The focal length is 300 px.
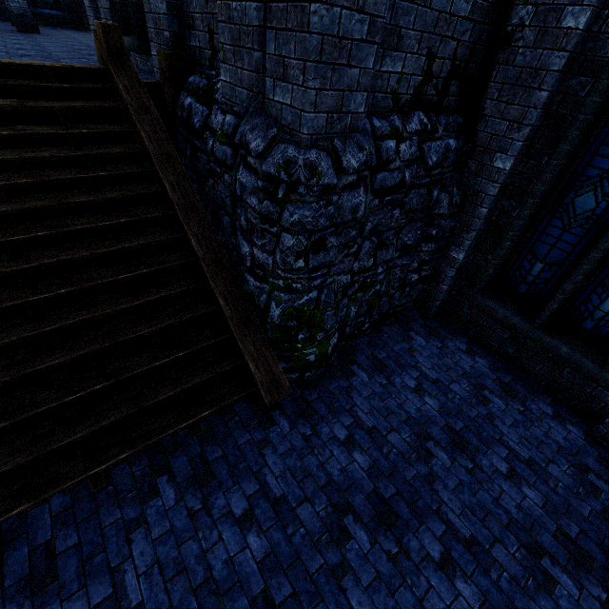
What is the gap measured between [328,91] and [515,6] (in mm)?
2928

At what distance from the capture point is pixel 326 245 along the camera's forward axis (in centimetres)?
368

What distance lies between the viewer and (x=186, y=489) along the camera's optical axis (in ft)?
11.1

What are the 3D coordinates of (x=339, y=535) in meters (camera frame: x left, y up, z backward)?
(-0.37, -2.44, -3.22)

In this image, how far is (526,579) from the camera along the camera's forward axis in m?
3.12

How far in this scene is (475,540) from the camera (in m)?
3.32

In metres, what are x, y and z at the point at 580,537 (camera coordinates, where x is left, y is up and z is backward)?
(-3.14, -2.64, -3.46)

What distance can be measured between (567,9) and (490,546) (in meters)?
5.92

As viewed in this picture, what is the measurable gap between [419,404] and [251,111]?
14.8ft

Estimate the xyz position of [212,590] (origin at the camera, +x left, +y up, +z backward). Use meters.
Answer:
(0.84, -2.63, -2.80)

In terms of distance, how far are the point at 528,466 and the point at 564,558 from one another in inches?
37.4

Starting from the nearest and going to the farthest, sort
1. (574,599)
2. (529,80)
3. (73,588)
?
1. (73,588)
2. (574,599)
3. (529,80)

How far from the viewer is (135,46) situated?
6.07 metres

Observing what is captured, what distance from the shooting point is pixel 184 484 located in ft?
11.2

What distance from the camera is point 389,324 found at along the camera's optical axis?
5.82 meters

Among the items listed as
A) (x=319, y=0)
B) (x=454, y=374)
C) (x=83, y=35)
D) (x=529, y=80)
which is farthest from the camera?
(x=83, y=35)

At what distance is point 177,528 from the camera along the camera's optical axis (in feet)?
10.2

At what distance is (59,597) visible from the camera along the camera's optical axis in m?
2.66

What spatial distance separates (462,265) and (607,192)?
6.63 ft

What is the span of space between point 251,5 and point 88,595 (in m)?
5.70

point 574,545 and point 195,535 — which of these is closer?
point 195,535

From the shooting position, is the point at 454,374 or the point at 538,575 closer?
the point at 538,575
